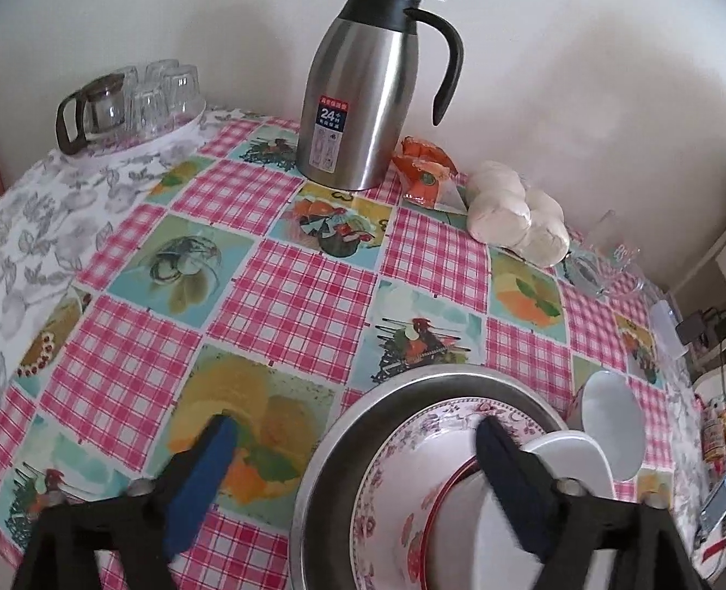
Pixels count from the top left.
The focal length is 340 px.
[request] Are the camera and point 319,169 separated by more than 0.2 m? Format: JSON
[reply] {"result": true}
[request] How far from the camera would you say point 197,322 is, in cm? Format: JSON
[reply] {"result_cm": 25.6}
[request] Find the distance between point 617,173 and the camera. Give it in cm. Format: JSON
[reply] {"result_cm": 45.8}
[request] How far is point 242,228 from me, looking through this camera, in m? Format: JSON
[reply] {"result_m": 0.330}
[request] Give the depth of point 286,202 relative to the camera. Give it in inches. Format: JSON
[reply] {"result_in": 14.4}
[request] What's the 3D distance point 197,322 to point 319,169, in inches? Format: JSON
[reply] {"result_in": 9.5}
